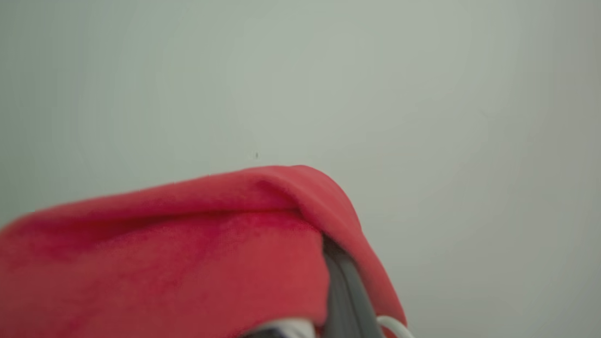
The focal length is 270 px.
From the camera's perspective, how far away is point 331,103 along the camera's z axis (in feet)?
1.541

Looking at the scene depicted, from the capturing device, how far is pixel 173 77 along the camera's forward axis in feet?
1.524

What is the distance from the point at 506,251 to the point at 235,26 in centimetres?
67.8

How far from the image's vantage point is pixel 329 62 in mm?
456

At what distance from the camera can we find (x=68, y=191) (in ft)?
1.653

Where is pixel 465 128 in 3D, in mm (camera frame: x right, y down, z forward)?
(300, -74, 473)

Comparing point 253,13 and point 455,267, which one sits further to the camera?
point 455,267

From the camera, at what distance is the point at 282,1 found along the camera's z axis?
43.9 cm

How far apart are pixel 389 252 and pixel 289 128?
12.61 inches

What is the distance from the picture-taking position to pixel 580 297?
0.516m

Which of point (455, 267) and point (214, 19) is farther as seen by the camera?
point (455, 267)

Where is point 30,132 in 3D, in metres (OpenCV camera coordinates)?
(-0.491, -0.067, 0.482)

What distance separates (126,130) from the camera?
18.98 inches

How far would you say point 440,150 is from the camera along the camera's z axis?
1.581ft

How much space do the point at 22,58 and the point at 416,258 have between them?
32.04 inches

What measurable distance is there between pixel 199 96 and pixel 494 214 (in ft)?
1.983

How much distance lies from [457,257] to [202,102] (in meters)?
0.584

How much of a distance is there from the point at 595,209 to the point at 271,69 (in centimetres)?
70.4

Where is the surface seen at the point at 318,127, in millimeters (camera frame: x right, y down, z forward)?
(31, -73, 478)

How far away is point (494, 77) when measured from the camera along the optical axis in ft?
1.490
